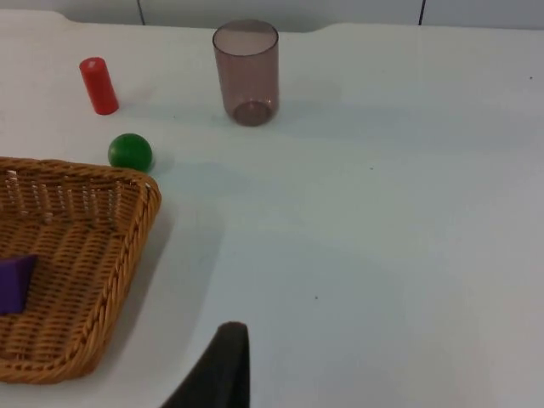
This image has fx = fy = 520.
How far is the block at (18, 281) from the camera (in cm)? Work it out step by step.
Real size: about 4.6 cm
Endpoints: (18, 257), (18, 312)
Size in pixels = 312 - 257 = 55 px
Distance = focal length * real size / size in pixels = 520 * 4.6 / 55 = 43.5 cm
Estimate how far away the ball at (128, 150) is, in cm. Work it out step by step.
Real size: about 4.4 cm
Endpoints: (109, 147), (152, 155)
Size in pixels = sqrt((152 - 109)^2 + (155 - 147)^2) = 44 px
Distance = focal length * real size / size in pixels = 520 * 4.4 / 44 = 52.0 cm
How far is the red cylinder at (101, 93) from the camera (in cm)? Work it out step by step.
Real size: about 6.7 cm
Endpoints: (89, 57), (108, 114)
Size in pixels = sqrt((108 - 89)^2 + (114 - 57)^2) = 60 px
Distance = focal length * real size / size in pixels = 520 * 6.7 / 60 = 58.1 cm
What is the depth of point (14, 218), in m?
0.507
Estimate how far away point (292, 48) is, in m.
0.715
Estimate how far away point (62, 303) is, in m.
0.445
